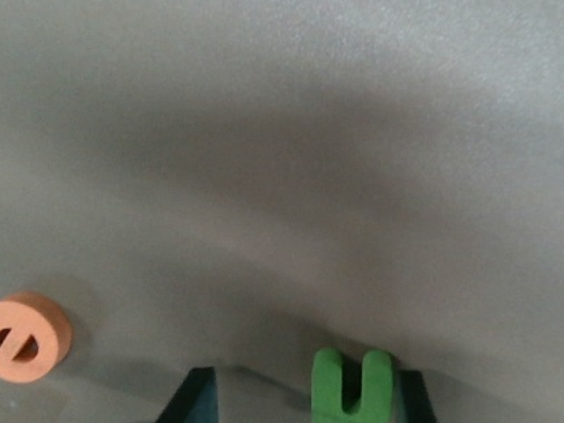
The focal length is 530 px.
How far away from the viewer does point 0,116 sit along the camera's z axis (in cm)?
15.4

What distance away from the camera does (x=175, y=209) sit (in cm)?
15.3

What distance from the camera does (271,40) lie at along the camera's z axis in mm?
139

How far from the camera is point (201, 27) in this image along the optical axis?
141 mm

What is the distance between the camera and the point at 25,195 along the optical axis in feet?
0.520

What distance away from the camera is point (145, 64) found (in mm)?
145

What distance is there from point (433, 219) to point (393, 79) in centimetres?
4.0

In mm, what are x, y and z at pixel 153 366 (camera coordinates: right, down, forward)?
(-38, 47, 166)

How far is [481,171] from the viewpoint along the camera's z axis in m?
0.139

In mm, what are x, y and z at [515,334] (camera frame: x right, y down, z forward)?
(68, 36, 148)

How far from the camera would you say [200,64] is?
0.143 m

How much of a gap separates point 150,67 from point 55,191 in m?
0.045

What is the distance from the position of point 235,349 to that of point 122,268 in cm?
4.1

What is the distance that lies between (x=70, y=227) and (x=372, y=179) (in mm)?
87

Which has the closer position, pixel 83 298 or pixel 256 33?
pixel 256 33

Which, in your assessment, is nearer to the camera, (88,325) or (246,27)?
(246,27)

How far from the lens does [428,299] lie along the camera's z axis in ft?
0.490

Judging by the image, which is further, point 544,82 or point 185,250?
point 185,250

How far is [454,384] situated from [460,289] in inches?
1.19

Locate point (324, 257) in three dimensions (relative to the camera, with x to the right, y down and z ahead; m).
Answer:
(0.012, 0.013, 0.151)
